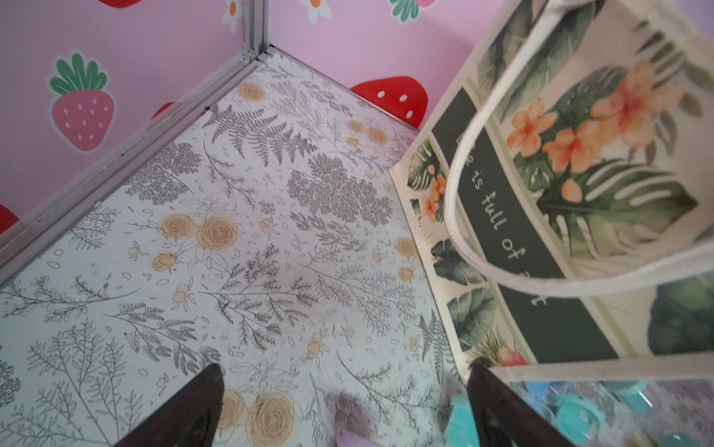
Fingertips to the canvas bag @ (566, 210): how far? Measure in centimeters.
20.8 cm
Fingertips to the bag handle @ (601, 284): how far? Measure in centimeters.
17.8 cm
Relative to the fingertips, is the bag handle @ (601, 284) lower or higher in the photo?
higher
